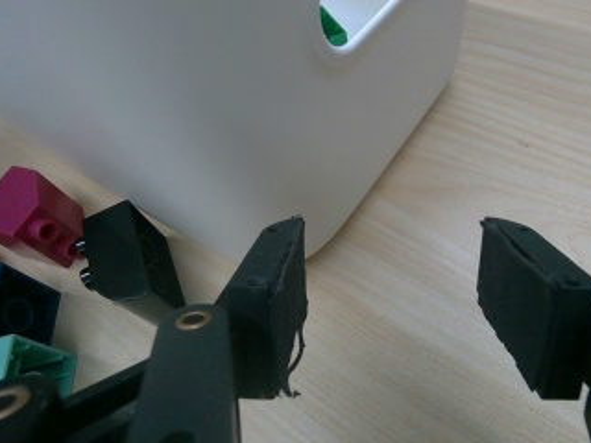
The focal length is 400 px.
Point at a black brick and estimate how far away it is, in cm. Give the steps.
Location: (128, 257)
Edge pixels: (87, 287), (168, 247)
Size in the image = sqrt((168 - 87)**2 + (287 - 247)**2) = 90 px
Real size ~ 3.6 cm
Depth = focal length * real size / size in the image = 400 * 3.6 / 90 = 16.0 cm
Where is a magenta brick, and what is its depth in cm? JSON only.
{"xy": [23, 213], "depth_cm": 16.4}
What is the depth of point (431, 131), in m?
0.21
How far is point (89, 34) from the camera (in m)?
0.06
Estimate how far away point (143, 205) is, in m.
0.16
